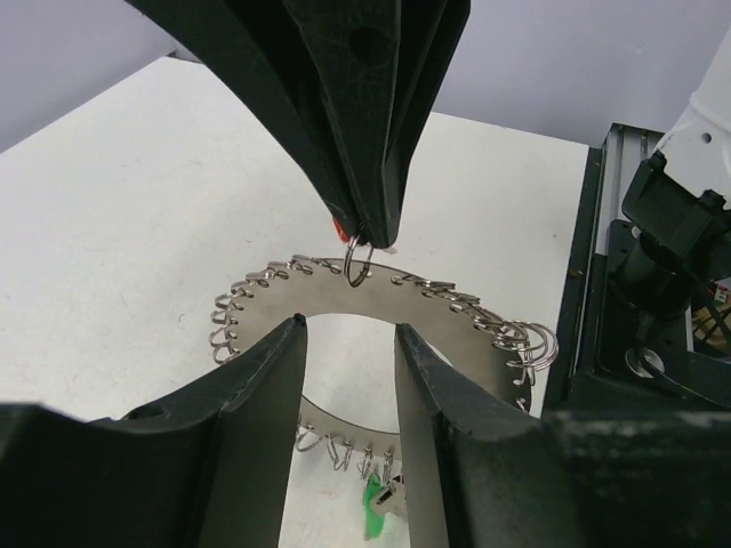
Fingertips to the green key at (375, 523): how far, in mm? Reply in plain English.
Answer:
Measured from the fingertips, the green key at (375, 523) is 207 millimetres away.
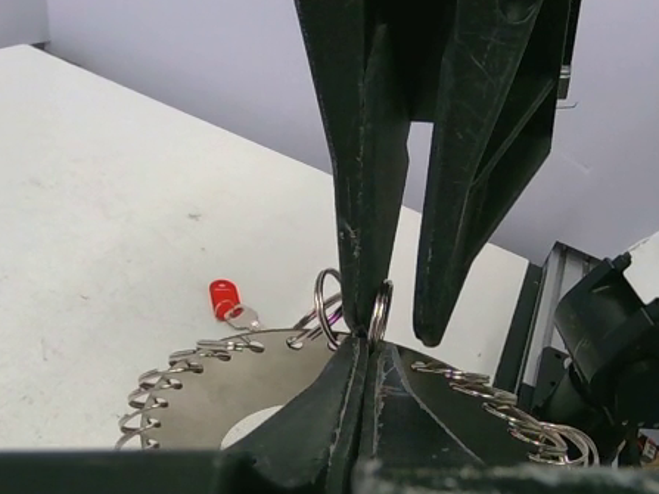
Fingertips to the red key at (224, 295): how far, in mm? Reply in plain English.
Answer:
Measured from the fingertips, the red key at (224, 295) is 349 millimetres away.
